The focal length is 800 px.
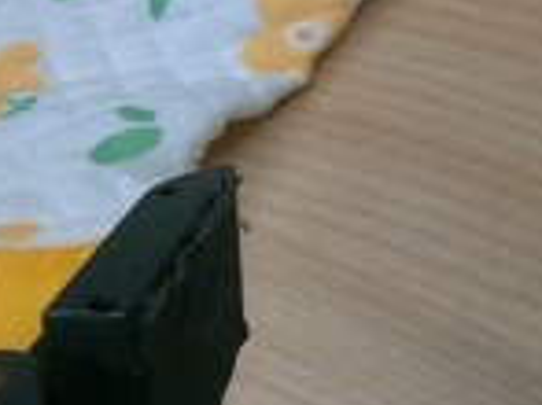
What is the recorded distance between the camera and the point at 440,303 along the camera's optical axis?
0.468 ft

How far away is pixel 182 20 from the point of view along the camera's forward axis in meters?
0.18

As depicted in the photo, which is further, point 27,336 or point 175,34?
point 175,34

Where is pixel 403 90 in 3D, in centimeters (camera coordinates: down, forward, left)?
(-2.5, 17.3, -2.9)

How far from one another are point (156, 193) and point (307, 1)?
0.10 metres

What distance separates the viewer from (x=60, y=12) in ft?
0.62

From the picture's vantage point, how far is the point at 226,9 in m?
0.18

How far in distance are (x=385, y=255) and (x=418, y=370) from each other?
0.93 inches

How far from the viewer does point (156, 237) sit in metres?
0.08

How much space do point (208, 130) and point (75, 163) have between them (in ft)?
0.08

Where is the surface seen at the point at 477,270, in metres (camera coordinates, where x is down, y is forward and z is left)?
(0.013, 0.145, -0.038)

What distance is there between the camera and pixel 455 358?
0.14 m

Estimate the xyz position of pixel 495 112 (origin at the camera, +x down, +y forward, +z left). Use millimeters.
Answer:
(-19, 165, -48)

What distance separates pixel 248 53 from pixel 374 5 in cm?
3.6

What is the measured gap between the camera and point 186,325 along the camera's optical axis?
0.262 feet

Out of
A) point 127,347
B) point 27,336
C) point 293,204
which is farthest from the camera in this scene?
point 293,204

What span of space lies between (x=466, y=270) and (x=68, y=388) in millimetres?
91

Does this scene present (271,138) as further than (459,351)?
Yes

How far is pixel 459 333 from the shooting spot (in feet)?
0.46

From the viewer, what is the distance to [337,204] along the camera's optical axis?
0.525ft

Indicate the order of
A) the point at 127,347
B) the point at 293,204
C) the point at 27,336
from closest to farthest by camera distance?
1. the point at 127,347
2. the point at 27,336
3. the point at 293,204

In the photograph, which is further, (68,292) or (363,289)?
(363,289)

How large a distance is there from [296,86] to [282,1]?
0.83 inches
